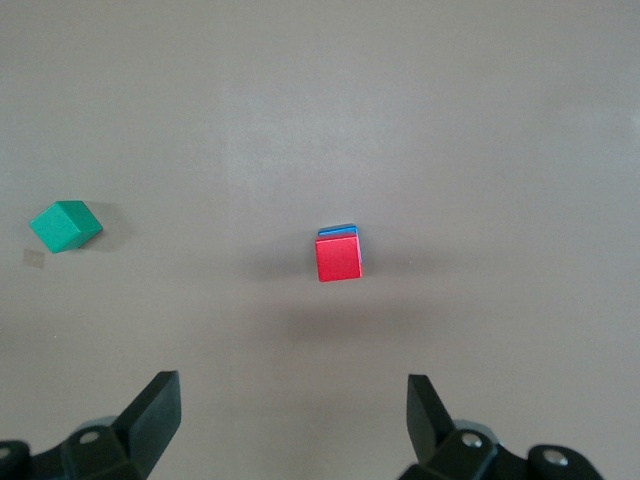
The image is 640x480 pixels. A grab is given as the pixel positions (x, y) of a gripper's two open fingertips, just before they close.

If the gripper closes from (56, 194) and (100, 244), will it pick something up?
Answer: Yes

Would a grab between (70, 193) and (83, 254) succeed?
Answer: Yes

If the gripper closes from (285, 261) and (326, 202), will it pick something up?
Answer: No

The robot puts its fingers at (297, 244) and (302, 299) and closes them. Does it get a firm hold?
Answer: No

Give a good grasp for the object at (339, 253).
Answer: [[308, 257], [366, 251]]

